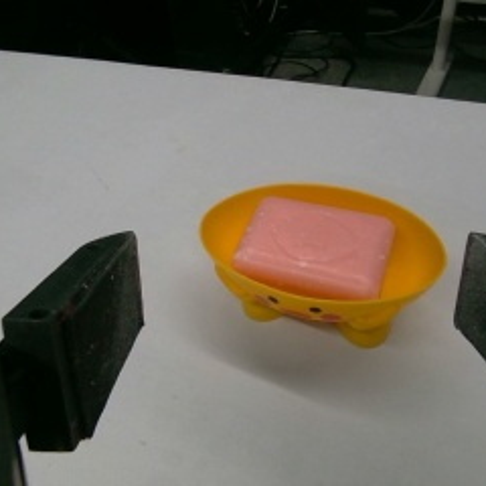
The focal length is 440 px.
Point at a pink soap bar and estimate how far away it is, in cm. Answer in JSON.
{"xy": [314, 248], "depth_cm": 22.3}
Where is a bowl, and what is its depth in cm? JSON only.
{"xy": [359, 318], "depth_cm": 21.0}
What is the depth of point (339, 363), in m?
0.24
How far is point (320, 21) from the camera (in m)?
1.86
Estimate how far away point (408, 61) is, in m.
1.69
